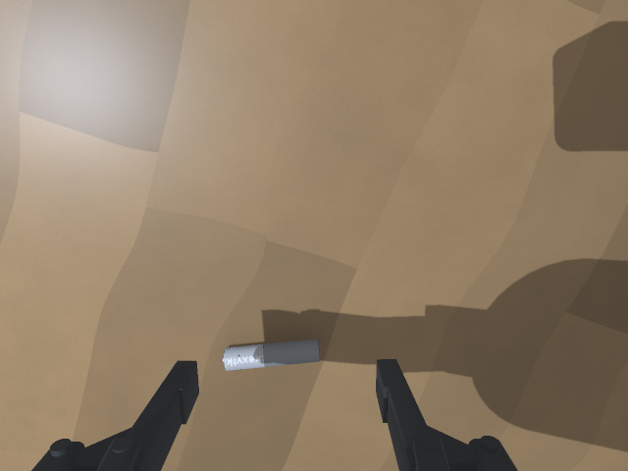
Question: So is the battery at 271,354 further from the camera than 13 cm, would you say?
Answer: yes

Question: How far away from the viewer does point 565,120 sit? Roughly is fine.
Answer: 19 cm

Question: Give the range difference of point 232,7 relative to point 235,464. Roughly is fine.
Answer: -7 cm

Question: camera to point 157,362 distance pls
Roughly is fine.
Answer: 21 cm

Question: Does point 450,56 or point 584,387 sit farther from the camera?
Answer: point 584,387

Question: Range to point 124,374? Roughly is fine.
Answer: 21 cm

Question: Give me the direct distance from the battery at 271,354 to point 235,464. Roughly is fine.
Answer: 8 cm

